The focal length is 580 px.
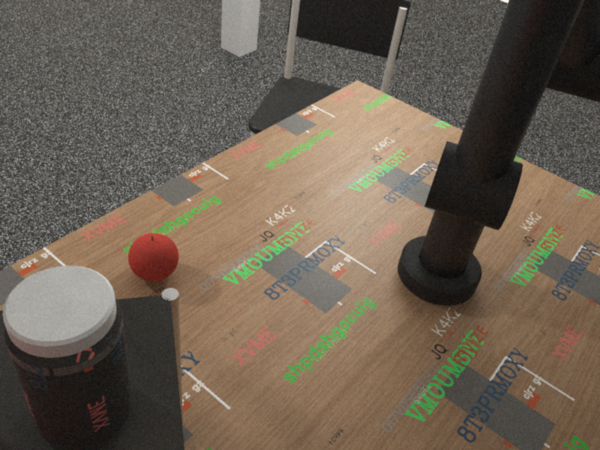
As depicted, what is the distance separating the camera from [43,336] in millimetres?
339

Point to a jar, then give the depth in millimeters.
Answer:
[70, 355], 347 millimeters

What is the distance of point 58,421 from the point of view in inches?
15.21

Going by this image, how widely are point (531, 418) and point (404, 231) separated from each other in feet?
1.19

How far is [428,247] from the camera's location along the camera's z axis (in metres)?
0.86

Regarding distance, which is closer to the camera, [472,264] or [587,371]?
[587,371]

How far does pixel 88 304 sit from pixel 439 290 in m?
0.60

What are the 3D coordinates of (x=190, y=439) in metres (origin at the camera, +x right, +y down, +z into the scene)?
(-0.126, 0.249, 0.677)

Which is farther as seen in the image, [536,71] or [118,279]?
[118,279]

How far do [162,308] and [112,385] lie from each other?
0.14 m

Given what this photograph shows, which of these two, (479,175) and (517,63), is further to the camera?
(479,175)

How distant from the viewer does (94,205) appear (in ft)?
7.52

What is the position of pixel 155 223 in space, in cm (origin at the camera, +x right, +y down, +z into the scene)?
(-23.3, -0.3, 94.1)

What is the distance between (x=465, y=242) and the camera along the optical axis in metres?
0.82

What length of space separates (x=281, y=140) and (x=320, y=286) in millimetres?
389

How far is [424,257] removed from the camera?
2.882ft

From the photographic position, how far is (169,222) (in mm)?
946

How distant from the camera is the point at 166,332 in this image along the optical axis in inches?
19.79
